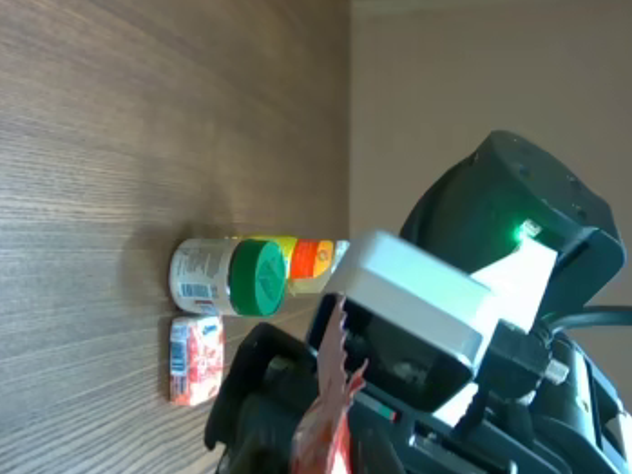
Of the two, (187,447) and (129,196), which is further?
(187,447)

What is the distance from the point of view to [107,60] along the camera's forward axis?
0.423 meters

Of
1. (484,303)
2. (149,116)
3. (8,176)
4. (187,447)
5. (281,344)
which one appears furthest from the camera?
(187,447)

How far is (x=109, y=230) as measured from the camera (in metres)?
0.427

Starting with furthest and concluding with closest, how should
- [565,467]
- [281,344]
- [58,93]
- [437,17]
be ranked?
[437,17]
[58,93]
[565,467]
[281,344]

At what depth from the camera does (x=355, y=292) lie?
14.6 centimetres

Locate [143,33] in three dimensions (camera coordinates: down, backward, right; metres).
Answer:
(-0.159, -0.462, -0.135)

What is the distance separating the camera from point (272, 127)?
702 mm

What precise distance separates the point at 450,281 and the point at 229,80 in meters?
0.498

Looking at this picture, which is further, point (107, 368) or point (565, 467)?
point (107, 368)

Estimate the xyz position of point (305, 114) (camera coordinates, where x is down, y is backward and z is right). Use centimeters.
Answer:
(-16.5, -80.1, -1.5)

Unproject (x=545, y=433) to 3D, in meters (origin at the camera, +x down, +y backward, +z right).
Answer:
(0.081, -0.239, 0.095)

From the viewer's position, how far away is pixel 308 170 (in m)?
0.819

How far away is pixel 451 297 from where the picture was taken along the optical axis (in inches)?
5.60

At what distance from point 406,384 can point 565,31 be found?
90.1 centimetres

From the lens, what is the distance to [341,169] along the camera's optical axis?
96.8 cm

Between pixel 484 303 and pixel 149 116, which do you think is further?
pixel 149 116

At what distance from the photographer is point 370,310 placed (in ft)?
0.481

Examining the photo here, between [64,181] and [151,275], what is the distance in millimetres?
118

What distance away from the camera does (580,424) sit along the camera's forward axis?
0.240m

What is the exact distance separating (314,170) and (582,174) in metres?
0.414

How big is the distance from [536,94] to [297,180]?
0.423 meters

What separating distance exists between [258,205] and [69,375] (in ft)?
1.049
